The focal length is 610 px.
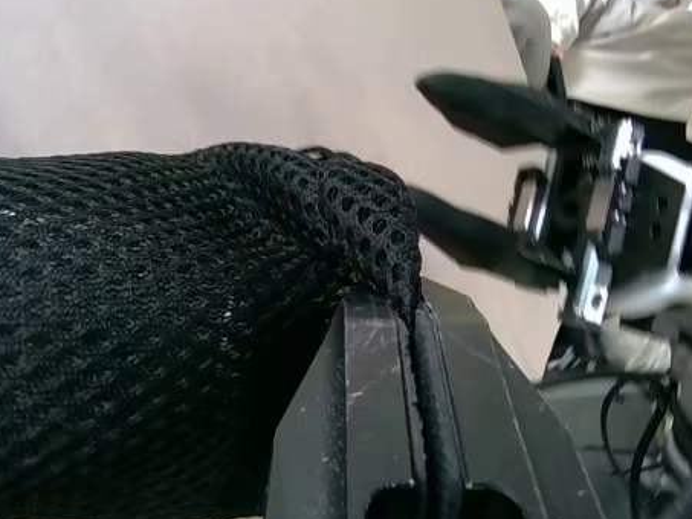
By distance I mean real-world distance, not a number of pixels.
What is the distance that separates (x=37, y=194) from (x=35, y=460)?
0.133 ft

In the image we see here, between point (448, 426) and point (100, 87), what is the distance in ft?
0.505

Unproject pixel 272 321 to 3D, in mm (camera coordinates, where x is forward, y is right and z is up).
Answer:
(98, -12, -10)

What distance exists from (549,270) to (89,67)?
0.538 ft

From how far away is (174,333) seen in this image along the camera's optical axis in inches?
3.50

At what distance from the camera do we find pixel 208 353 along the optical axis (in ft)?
0.299

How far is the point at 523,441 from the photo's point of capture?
6.3 centimetres

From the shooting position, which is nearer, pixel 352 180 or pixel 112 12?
pixel 352 180

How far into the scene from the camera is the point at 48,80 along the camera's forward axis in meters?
0.161

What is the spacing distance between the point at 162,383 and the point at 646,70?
3.463ft

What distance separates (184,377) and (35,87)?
0.110 metres

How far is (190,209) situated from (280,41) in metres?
0.175

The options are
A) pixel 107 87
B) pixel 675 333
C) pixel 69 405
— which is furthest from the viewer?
pixel 675 333

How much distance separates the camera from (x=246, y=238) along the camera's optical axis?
0.340 feet

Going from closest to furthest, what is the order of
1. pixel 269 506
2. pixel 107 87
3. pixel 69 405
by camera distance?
pixel 269 506
pixel 69 405
pixel 107 87

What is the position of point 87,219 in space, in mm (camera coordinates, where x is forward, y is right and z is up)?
(93, -40, 6)

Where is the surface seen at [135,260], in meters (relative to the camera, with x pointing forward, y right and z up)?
(0.092, -0.032, 0.000)

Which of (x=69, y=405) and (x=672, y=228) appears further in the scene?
(x=672, y=228)

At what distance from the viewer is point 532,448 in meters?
0.062

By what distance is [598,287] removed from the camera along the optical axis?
207 mm

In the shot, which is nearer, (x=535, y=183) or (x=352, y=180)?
(x=352, y=180)

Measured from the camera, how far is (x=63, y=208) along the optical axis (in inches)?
3.66

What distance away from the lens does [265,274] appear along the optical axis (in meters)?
0.100
